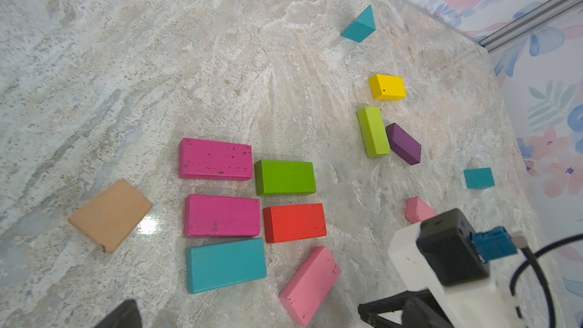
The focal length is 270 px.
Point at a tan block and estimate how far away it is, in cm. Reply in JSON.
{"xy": [111, 214], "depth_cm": 16.9}
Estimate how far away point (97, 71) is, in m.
0.212
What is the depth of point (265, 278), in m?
0.237
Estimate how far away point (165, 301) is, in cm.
19.5
